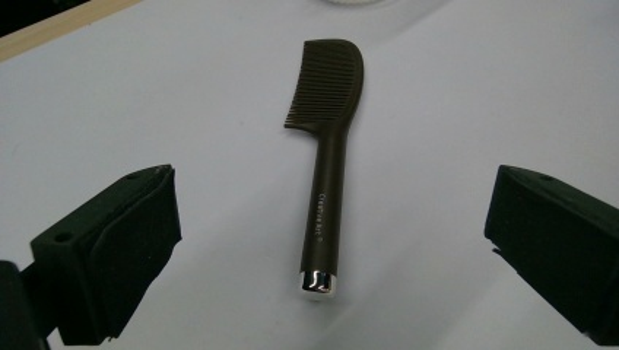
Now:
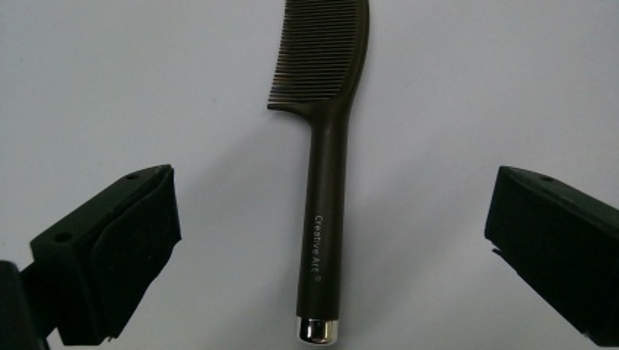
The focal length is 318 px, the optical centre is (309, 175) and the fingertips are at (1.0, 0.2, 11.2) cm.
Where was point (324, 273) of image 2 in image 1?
[326, 236]
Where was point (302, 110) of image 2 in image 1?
[312, 127]
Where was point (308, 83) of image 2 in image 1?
[316, 109]
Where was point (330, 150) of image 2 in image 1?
[333, 151]
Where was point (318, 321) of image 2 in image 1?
[320, 273]
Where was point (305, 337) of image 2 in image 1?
[308, 287]
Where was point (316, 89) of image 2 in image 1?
[322, 113]
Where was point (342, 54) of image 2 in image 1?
[343, 90]
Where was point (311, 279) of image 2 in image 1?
[314, 240]
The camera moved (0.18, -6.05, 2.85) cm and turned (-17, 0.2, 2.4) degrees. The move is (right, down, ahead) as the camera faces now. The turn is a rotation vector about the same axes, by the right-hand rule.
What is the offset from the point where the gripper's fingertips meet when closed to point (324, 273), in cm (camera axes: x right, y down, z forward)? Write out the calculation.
Same point in image 1: (326, 236)
Lens distortion: small
Corrected for the turn = (326, 236) rotated by (17, -0.2, -2.4) degrees = (325, 140)
Disparity in y = 140 - 273 = -133 px
Pixels from centre = 140 - 175 = -35 px
Depth = (focal length * move down - pixels from centre * move ahead) / disparity = (318 * (-6.05) - (-35) * 2.85) / (-133) = (-1923.9 - (-99.75)) / (-133) = -1824.15 / (-133) = 13.7 cm
Right of the camera = (x - centre x) * depth / focal length = (324 - 309) * 13.7 / 318 = 0.6 cm
Down from the camera = (y - centre y) * depth / focal length = (273 - 175) * 13.7 / 318 = 4.2 cm
Offset = (right, down, depth) - fingertips = (0.6, 4.2, 13.7) - (1.0, 0.2, 11.2) = (-0.4, 4.0, 2.5) cm
Is that point where the fingertips would close? no
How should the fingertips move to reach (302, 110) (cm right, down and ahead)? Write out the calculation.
Same point in image 1: (312, 127)
Lens distortion: small
Corrected for the turn = (312, 127) rotated by (17, -0.2, -2.4) degrees = (307, 23)
Disparity in y = 23 - 110 = -87 px
Pixels from centre = 23 - 175 = -152 px
Depth = (focal length * move down - pixels from centre * move ahead) / disparity = (318 * (-6.05) - (-152) * 2.85) / (-87) = (-1923.9 - (-433.2)) / (-87) = -1490.7 / (-87) = 17.1 cm
Right of the camera = (x - centre x) * depth / focal length = (302 - 309) * 17.1 / 318 = -0.4 cm
Down from the camera = (y - centre y) * depth / focal length = (110 - 175) * 17.1 / 318 = -3.5 cm
Offset = (right, down, depth) - fingertips = (-0.4, -3.5, 17.1) - (1.0, 0.2, 11.2) = (-1.4, -3.7, 5.9) cm
Is that point where the fingertips would close? no
